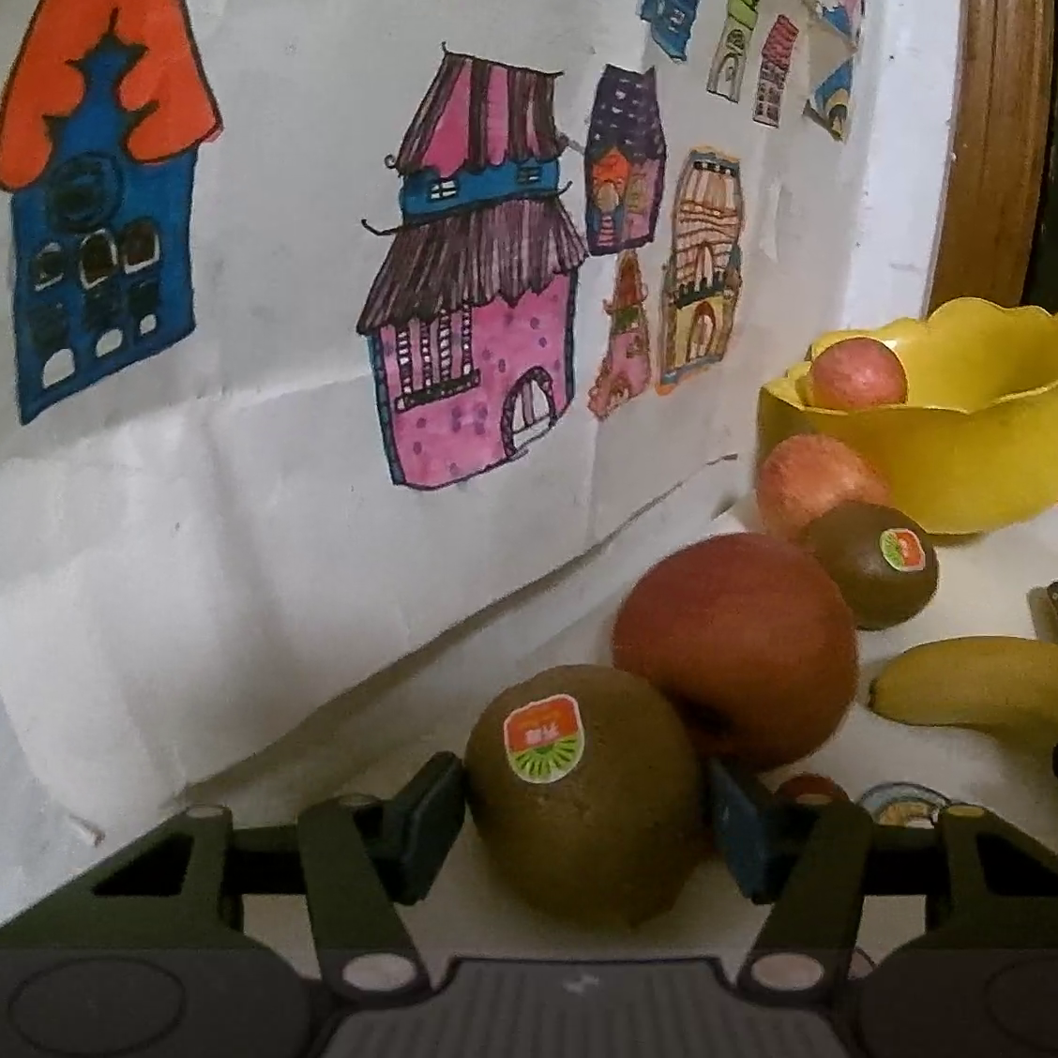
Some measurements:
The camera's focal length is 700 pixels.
Which way should the camera pan to bring the red apple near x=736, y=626 to the centre of the view, left or right?
A: right
B: left
Answer: A: right
Of the two upright gridlines in a rule-of-thirds overlay, which one, left or right, is closer to the red apple?
A: left
B: right
Answer: B: right
